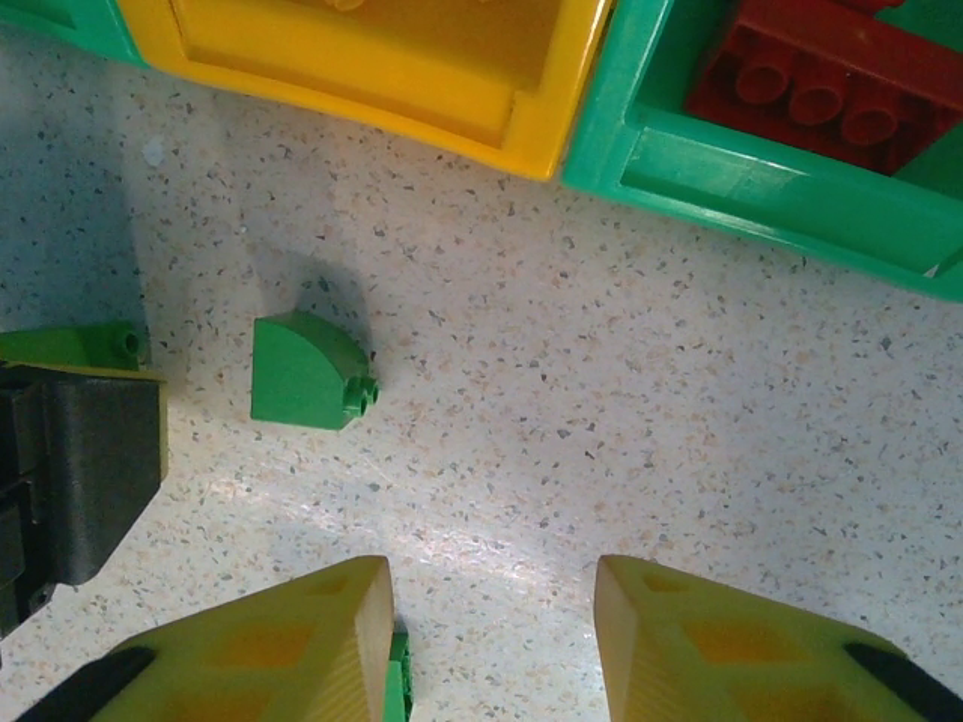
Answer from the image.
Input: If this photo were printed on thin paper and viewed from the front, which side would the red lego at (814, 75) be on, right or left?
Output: Right.
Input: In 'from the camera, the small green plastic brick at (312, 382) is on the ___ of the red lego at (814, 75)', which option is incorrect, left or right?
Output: Right.
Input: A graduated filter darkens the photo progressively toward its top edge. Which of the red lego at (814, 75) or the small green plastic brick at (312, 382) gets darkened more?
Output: The red lego.
